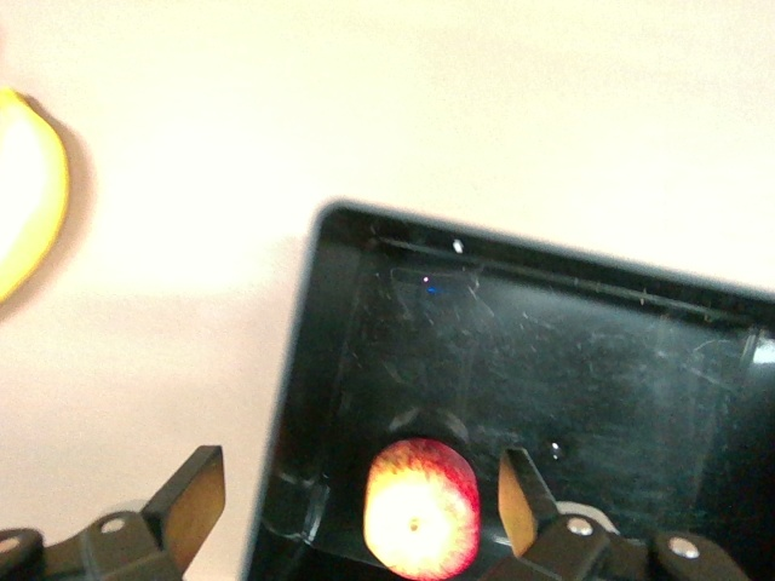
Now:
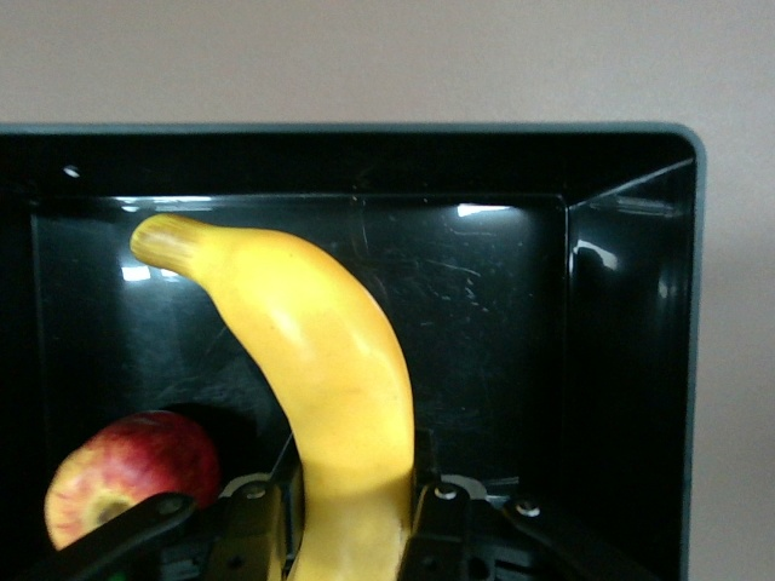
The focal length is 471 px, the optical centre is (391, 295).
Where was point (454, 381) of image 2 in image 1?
[689, 480]
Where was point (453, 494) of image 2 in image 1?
on the gripper
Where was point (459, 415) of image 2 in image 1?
[686, 511]
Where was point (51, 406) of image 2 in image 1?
[337, 408]
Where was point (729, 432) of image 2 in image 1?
out of view
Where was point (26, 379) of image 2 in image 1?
[332, 384]
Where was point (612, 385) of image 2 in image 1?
out of view
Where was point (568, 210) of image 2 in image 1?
out of view
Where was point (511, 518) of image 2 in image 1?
on the gripper
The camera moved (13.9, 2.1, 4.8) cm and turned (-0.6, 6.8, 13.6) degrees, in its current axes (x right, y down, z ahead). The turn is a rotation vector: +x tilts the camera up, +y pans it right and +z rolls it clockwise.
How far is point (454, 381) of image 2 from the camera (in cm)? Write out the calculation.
Same point in image 1: (689, 480)
Lens distortion: small
Without the rotation = (689, 480) rotated by (0.6, -6.8, -13.6) degrees = (647, 399)
Parallax in x = 647 - 454 = 193 px
Pixels from centre = 647 - 391 = 256 px
Depth = (focal length * move right - pixels from centre * move ahead) / parallax = (471 * 13.9 - 256 * 4.8) / 193 = (6546.9 - 1228.8) / 193 = 5318.1 / 193 = 27.6 cm
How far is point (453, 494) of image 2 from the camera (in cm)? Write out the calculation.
Same point in image 1: it moves with the camera, so can't triangulate
Depth by eye: about 11.8 cm
